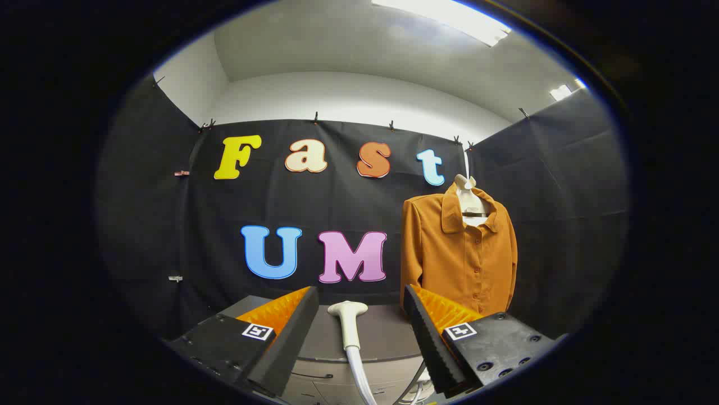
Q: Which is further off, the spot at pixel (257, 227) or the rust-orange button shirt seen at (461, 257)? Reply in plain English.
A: The spot at pixel (257, 227) is farther.
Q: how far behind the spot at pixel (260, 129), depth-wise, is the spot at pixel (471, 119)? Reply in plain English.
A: Approximately 25.8 in.
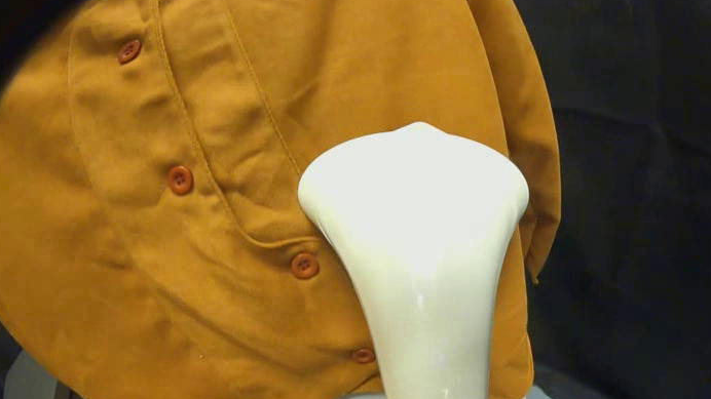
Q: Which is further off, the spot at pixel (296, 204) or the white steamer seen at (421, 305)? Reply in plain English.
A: The spot at pixel (296, 204) is farther.
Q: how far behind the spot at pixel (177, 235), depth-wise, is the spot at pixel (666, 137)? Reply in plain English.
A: Approximately 7.4 in.
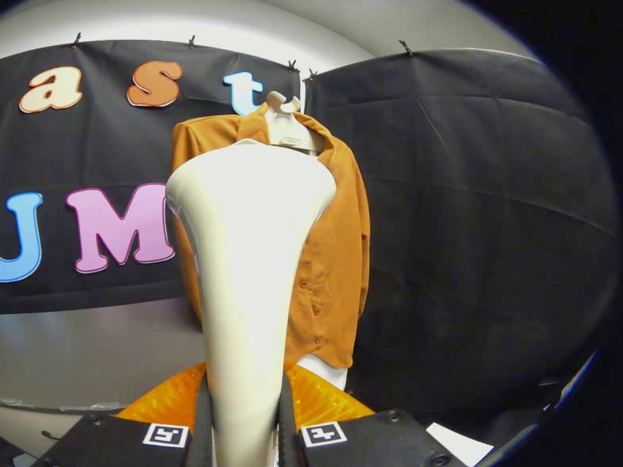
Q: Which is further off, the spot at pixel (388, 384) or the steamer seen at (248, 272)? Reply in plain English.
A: The spot at pixel (388, 384) is farther.
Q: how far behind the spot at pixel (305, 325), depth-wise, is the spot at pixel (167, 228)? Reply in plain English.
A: Approximately 12.5 in.
